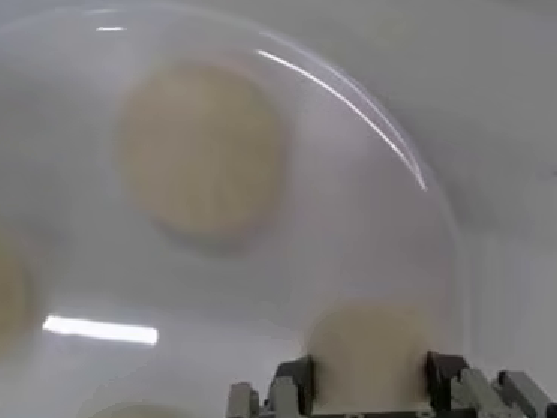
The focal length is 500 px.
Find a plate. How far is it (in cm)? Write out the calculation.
Position in the image: (171, 319)
Endpoints: (25, 21), (173, 405)
Apparent size = sqrt((173 - 25)^2 + (405 - 21)^2) = 412 px
True size: about 18.8 cm
Distance = focal length * true size / apparent size = 500 * 18.8 / 412 = 22.8 cm
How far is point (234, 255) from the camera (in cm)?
24.0
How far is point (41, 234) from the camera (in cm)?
22.3
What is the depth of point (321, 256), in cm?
24.5
